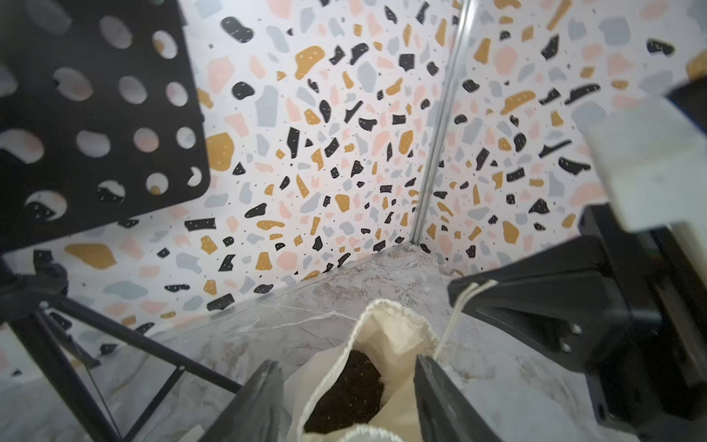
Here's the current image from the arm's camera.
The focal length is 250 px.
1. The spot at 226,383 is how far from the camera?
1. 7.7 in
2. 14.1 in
2.
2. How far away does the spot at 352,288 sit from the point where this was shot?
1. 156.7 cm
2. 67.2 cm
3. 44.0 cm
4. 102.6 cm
2.
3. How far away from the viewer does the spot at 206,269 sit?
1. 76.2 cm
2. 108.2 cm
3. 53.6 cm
3.
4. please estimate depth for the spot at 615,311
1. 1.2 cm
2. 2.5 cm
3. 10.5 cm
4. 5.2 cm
3.
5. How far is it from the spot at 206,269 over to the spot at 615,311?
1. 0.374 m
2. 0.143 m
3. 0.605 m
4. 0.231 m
3.
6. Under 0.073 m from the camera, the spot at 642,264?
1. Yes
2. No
2.
